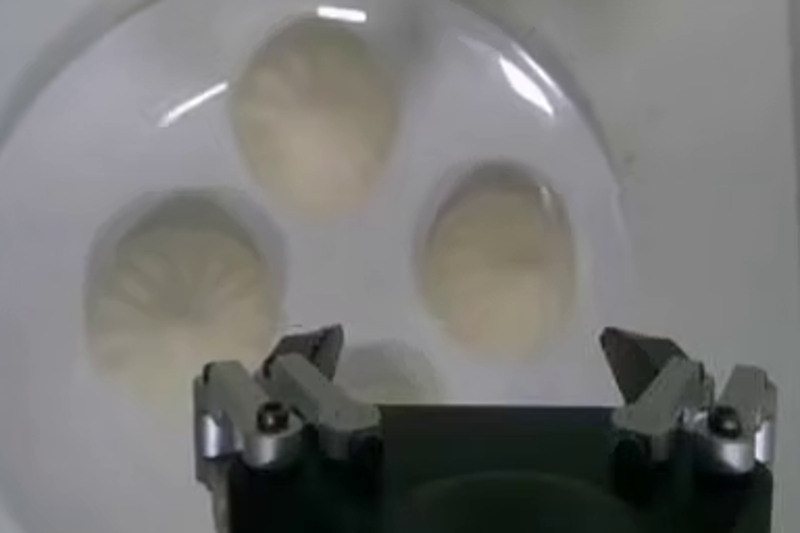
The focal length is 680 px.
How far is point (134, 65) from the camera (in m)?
0.30
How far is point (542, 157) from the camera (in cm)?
36.1
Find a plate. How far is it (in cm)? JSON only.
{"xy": [40, 148], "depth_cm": 29.4}
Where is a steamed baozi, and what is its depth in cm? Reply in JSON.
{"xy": [313, 119], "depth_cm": 33.2}
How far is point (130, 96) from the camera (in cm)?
30.6
